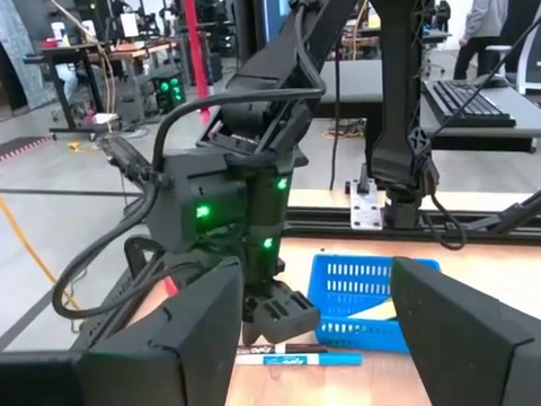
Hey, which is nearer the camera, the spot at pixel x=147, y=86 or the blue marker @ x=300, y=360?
The blue marker @ x=300, y=360.
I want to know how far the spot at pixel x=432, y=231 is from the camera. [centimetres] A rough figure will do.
55 centimetres.
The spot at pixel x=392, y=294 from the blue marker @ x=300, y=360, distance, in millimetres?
325 millimetres.
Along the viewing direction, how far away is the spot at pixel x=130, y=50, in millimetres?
4257 millimetres.
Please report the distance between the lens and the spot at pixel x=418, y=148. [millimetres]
513 millimetres.
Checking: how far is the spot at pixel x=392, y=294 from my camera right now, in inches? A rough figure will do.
4 inches.
